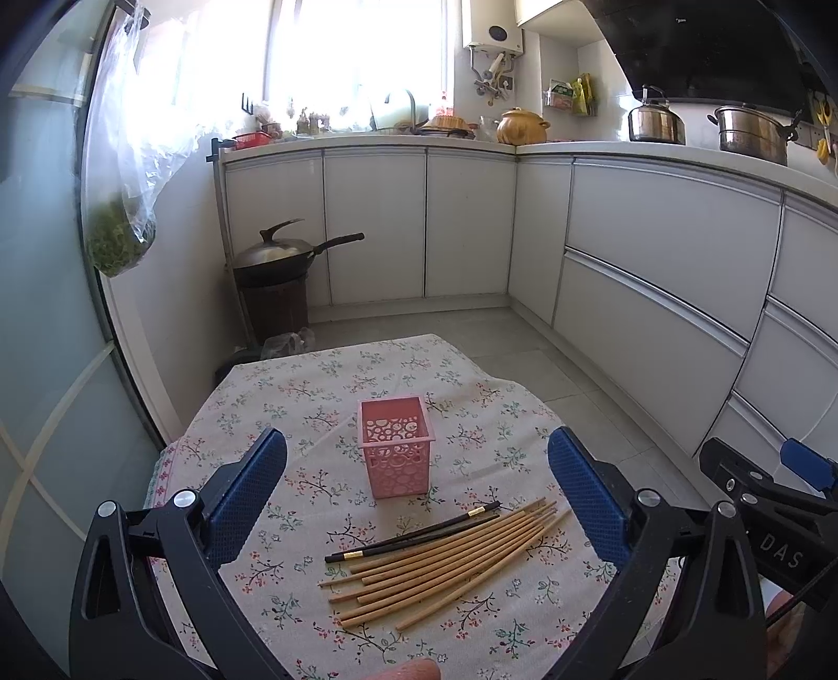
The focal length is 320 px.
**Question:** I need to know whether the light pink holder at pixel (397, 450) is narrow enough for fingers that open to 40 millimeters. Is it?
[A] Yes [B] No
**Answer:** [B] No

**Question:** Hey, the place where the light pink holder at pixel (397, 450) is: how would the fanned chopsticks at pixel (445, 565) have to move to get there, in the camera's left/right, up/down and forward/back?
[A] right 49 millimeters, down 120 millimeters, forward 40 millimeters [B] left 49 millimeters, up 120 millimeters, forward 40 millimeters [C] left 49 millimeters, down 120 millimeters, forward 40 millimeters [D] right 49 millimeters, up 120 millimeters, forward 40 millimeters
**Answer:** [B] left 49 millimeters, up 120 millimeters, forward 40 millimeters

